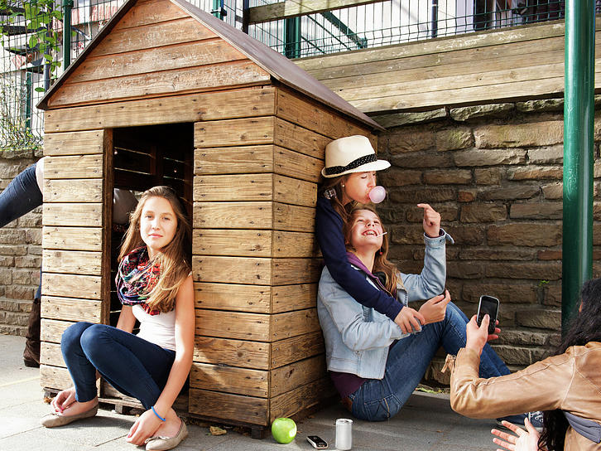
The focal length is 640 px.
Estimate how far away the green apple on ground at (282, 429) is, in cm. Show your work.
Edges: (283, 417), (283, 444)
Actual size ≈ 14.2 cm
Apparent size = 444 - 417 = 27 px
Distance = focal length * actual size / apparent size = 640 * 14.2 / 27 = 336.6 cm
